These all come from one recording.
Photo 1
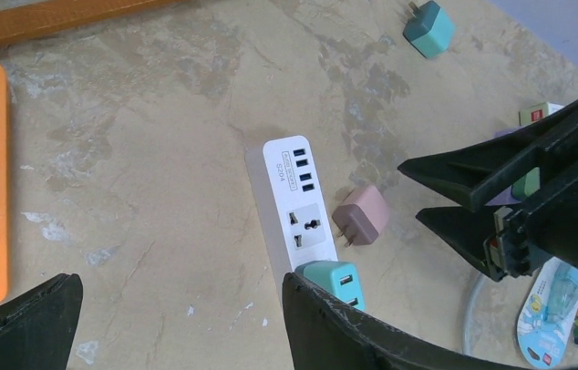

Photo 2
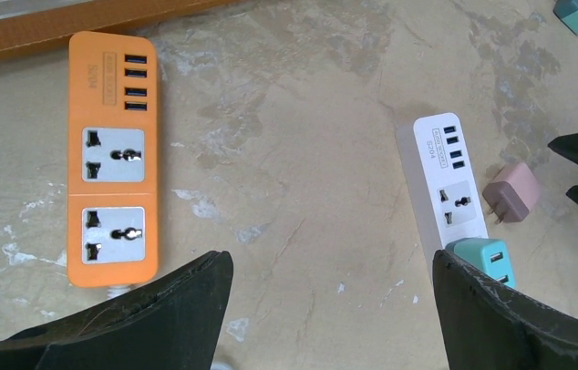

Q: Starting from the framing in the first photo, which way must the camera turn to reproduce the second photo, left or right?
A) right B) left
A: B
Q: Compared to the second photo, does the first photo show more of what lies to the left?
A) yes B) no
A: B
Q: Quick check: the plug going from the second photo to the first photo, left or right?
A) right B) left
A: B
